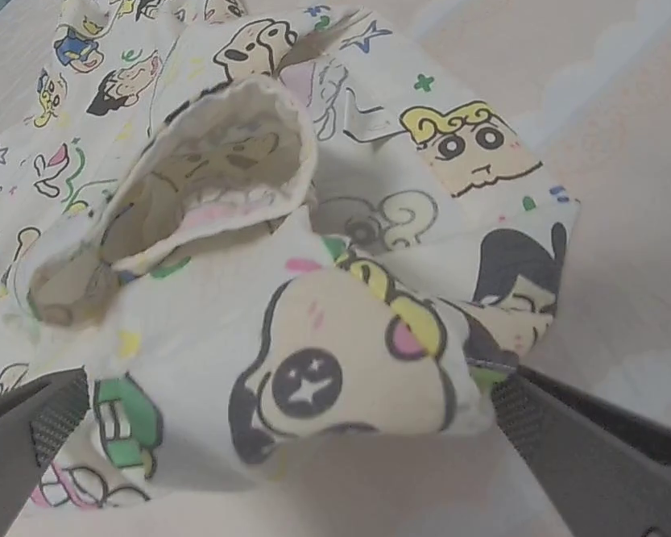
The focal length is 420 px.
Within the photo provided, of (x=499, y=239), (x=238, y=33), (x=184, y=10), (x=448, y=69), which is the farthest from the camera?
(x=184, y=10)

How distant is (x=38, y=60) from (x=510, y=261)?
1.744 ft

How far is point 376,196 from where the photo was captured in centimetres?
13.1

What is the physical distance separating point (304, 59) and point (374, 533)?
0.584ft

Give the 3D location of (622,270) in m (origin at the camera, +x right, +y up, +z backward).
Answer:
(0.077, -0.004, -0.103)

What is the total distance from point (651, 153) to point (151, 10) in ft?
1.008

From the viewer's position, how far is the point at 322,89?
6.42 inches

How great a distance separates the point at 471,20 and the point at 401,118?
0.203 feet

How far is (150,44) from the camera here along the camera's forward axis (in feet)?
0.768

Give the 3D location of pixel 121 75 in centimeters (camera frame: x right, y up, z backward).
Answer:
(-14.0, 12.2, -22.8)

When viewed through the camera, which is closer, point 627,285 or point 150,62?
point 627,285

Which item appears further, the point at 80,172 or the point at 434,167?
the point at 80,172

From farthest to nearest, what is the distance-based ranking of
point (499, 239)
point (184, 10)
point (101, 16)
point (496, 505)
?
point (101, 16) > point (184, 10) > point (499, 239) > point (496, 505)

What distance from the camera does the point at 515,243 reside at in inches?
4.43

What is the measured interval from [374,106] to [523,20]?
0.073 metres

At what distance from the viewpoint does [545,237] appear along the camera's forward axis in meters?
0.113

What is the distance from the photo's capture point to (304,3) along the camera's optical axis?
20.4 centimetres

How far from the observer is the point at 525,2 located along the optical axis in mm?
145

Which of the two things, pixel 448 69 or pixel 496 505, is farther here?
pixel 448 69

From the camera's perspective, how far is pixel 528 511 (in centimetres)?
9.0

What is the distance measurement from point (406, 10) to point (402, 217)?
11.3 cm

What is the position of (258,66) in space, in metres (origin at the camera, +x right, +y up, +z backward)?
(-0.033, 0.088, -0.167)

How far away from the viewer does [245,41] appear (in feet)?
0.550
